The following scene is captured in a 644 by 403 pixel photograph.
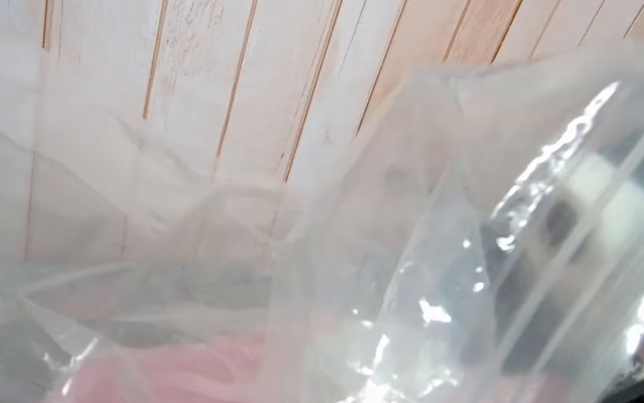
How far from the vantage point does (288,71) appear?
47.4 centimetres

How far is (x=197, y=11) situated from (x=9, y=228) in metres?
0.202

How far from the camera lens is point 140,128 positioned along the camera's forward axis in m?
0.428

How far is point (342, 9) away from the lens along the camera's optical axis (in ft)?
1.564

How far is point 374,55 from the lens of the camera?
20.17 inches

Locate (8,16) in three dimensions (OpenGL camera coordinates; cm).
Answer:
(-19.5, 10.4, -35.5)

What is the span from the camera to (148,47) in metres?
0.407

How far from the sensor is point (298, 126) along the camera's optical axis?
503 millimetres

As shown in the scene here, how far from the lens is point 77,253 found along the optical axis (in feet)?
1.414

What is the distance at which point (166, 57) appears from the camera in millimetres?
417

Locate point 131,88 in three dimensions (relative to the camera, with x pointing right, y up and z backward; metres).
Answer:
(-0.140, 0.073, -0.412)

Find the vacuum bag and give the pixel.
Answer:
[498, 266]
